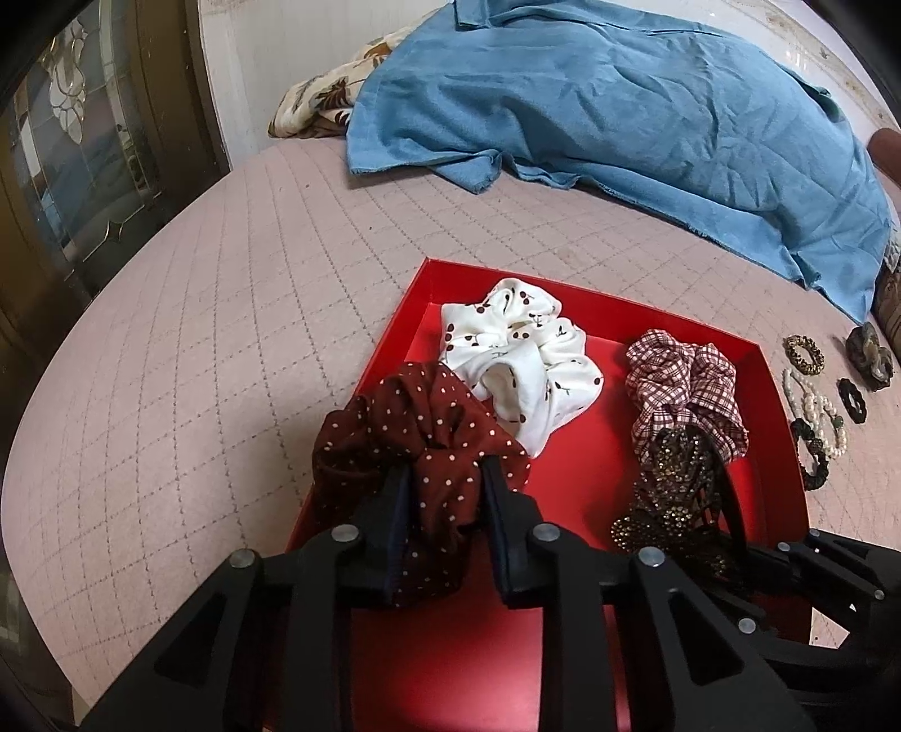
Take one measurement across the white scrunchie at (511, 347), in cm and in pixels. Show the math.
Physical span ≈ 7.1 cm
Opposite edges: (475, 304), (578, 414)
Span in pixels = √((578 − 475)² + (414 − 304)²) = 151 px
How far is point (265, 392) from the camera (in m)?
0.177
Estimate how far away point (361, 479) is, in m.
0.106
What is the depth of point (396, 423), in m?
0.115
